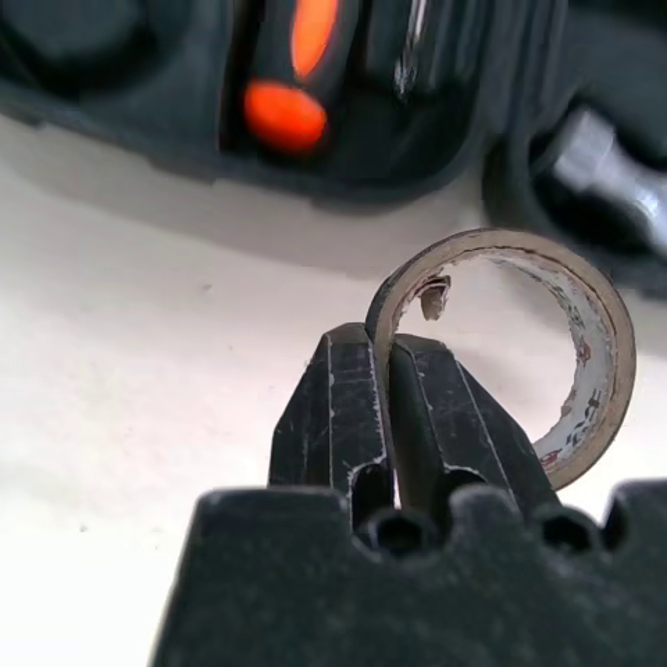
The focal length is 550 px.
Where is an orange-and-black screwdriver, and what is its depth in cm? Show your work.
Location: (307, 35)
Endpoints: (255, 60), (342, 80)
Apparent span = sqrt((342 - 255)^2 + (80 - 60)^2) = 89 px
Real span: about 2.2 cm
Distance from the camera = focal length * real span / apparent span = 550 * 2.2 / 89 = 13.6 cm
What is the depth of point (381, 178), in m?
0.141
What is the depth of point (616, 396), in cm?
10.1
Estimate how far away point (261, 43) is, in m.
0.132
